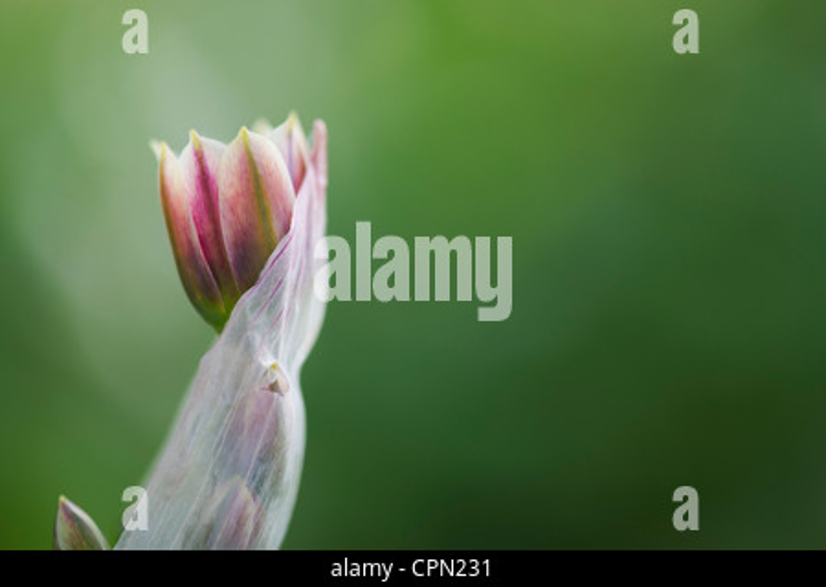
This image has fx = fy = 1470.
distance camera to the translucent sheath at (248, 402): 4.5 inches
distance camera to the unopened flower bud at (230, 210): 4.5 inches
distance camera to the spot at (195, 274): 4.6 inches
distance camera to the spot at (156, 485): 4.6 inches
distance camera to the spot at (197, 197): 4.6 inches
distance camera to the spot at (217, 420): 4.5 inches
